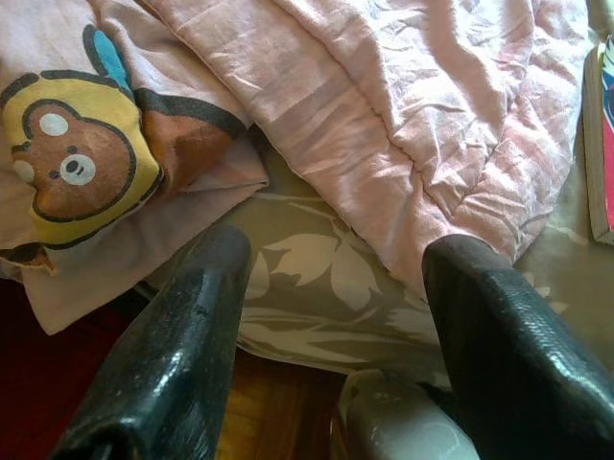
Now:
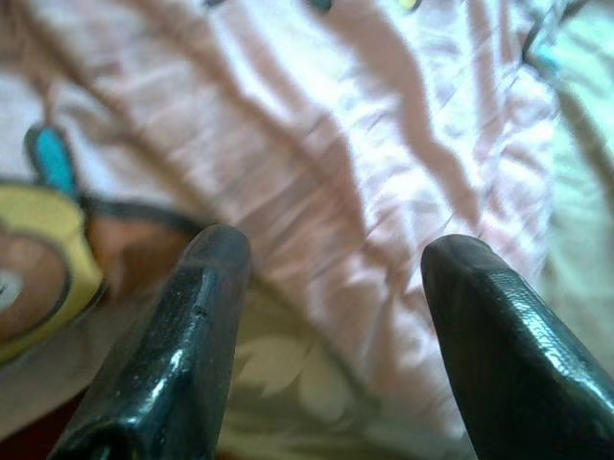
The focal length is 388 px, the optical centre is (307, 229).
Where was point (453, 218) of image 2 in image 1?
[475, 122]
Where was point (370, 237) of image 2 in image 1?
[396, 135]
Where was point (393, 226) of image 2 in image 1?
[418, 126]
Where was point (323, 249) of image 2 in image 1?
[353, 147]
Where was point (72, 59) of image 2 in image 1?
out of view
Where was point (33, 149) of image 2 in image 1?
[90, 46]
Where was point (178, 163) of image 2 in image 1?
[219, 63]
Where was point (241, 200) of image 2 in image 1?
[277, 100]
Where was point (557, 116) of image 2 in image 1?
[589, 28]
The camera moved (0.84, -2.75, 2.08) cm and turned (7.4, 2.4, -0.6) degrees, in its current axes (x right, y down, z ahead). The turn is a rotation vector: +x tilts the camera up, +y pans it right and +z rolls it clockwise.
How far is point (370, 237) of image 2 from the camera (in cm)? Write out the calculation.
In image 1: (396, 135)
Lens distortion: small
Corrected for the turn = (396, 135) rotated by (-7.4, -2.4, 0.6) degrees = (378, 188)
Parallax in y = 188 - 237 = -49 px
Pixels from centre = 188 - 229 = -41 px
Depth = (focal length * move down - pixels from centre * move ahead) / parallax = (388 * (-2.75) - (-41) * 2.08) / (-49) = (-1067 - (-85.28)) / (-49) = -981.72 / (-49) = 20.0 cm
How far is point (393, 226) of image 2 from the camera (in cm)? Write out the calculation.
In image 1: (418, 126)
Lens distortion: small
Corrected for the turn = (418, 126) rotated by (-7.4, -2.4, 0.6) degrees = (399, 180)
Parallax in y = 180 - 226 = -46 px
Pixels from centre = 180 - 229 = -49 px
Depth = (focal length * move down - pixels from centre * move ahead) / parallax = (388 * (-2.75) - (-49) * 2.08) / (-46) = (-1067 - (-101.92)) / (-46) = -965.08 / (-46) = 21.0 cm
